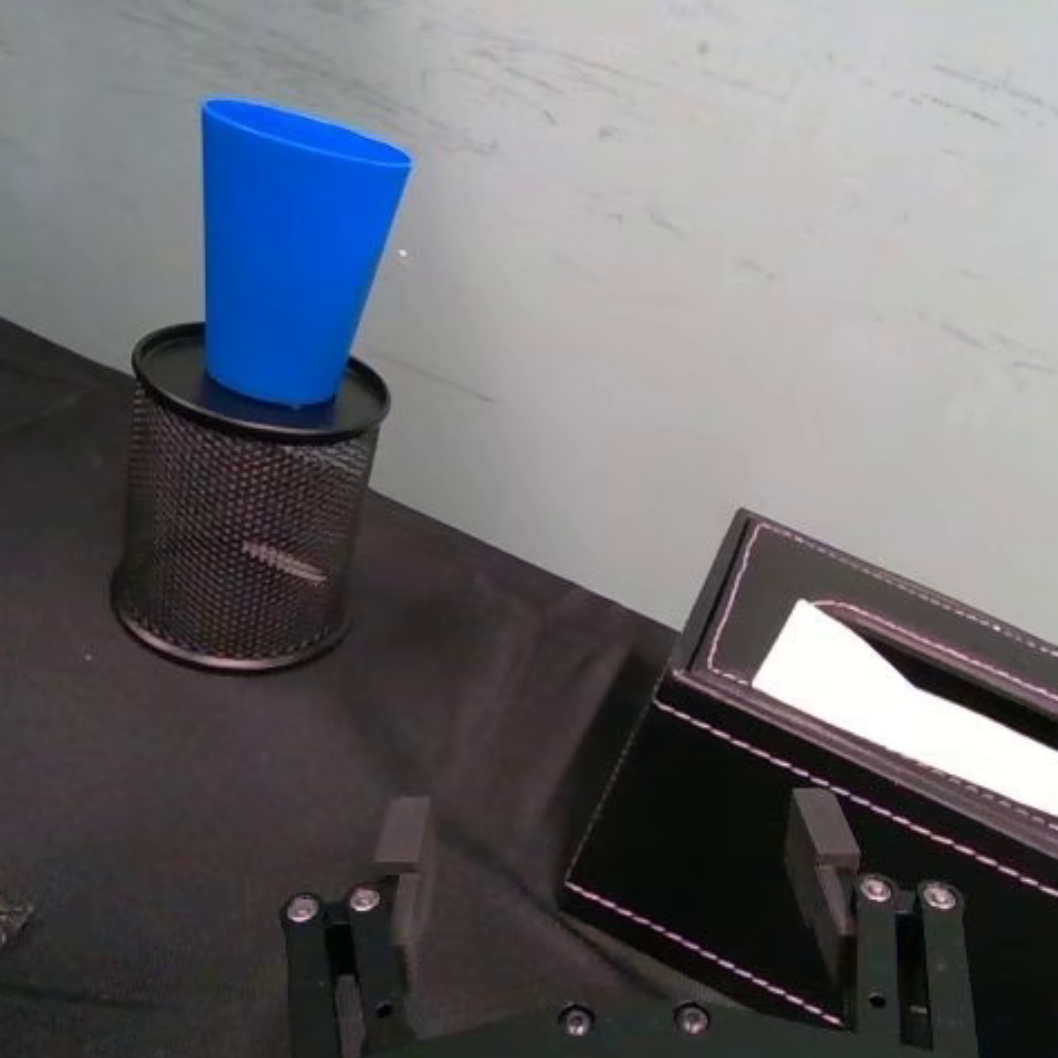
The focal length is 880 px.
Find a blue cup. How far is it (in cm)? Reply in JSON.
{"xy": [302, 188], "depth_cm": 24.3}
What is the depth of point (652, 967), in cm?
25.8
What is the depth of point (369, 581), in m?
0.38
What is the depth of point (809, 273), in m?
0.62
